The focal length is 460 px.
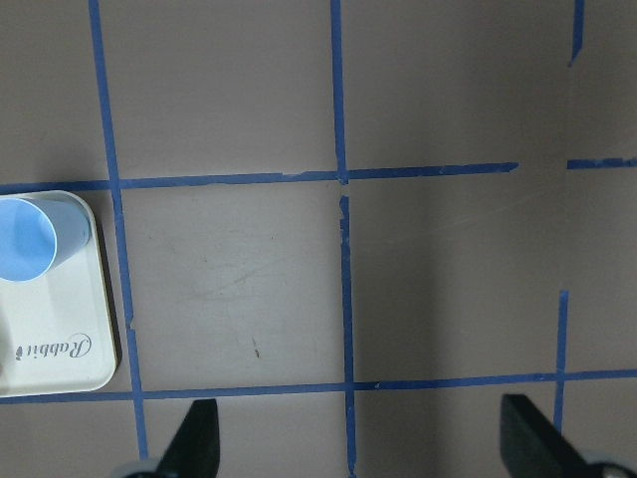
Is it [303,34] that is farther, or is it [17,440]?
[17,440]

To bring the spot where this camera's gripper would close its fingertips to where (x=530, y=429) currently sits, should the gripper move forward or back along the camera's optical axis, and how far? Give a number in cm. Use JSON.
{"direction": "back", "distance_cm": 3.6}

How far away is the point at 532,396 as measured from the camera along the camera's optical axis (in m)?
0.533

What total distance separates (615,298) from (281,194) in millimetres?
389

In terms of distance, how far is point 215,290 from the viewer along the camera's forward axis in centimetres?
51.0

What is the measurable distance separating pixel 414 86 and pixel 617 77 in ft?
0.692

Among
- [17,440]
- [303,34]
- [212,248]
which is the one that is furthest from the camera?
[17,440]

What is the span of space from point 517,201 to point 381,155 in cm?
15.4

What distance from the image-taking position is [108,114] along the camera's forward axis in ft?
1.569

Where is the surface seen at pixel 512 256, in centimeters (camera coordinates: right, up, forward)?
(20.9, -1.7, 50.6)

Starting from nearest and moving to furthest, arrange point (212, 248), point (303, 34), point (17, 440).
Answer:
point (303, 34)
point (212, 248)
point (17, 440)

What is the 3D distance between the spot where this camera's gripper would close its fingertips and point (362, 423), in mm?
409

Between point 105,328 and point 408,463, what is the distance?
38.3 centimetres

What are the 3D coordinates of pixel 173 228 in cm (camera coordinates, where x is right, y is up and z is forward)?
(-15.9, 1.3, 49.8)

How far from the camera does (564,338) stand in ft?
1.711

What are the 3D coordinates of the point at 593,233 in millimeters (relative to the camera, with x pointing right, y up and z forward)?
(297, 8, 502)

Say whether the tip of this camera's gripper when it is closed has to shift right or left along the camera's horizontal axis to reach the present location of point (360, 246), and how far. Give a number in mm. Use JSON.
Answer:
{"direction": "right", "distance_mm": 31}

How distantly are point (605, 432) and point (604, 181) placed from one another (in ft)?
0.968

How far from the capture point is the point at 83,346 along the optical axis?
1.694 feet

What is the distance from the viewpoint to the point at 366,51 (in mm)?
470

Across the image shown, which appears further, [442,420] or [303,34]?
[442,420]

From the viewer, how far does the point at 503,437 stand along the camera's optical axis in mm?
145

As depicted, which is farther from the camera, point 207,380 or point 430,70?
point 207,380

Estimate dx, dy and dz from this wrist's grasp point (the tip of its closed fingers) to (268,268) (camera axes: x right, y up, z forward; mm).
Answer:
(-71, 27, 346)

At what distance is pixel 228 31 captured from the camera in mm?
466

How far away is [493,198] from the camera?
49.5 cm
